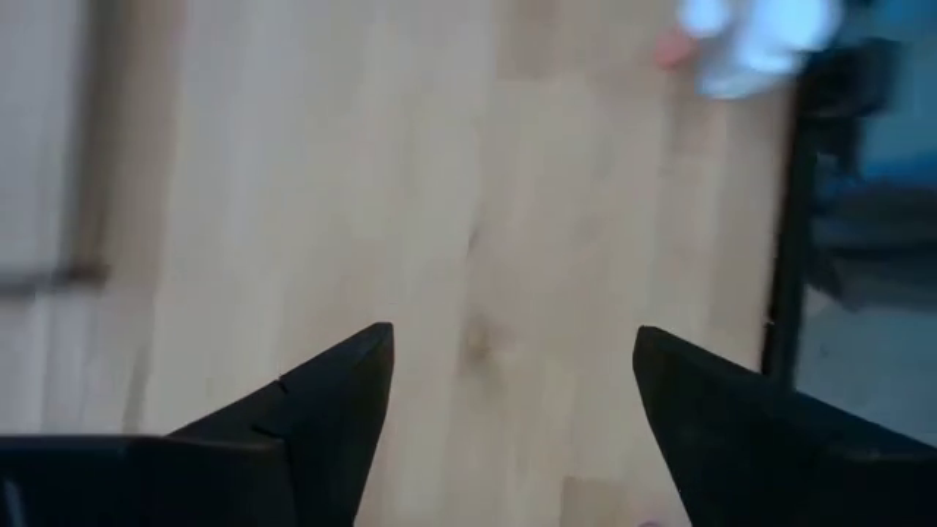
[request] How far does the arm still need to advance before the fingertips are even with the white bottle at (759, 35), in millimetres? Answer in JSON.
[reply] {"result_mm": 233}
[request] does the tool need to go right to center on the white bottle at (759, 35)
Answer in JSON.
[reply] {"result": true}
